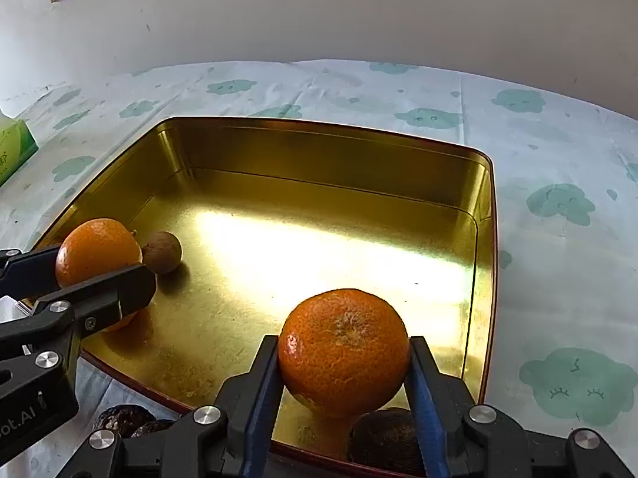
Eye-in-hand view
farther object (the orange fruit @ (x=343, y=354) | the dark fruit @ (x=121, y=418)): The dark fruit.
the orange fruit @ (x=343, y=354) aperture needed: 3.9 centimeters.
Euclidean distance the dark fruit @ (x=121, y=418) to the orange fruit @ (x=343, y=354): 10.7 centimeters.
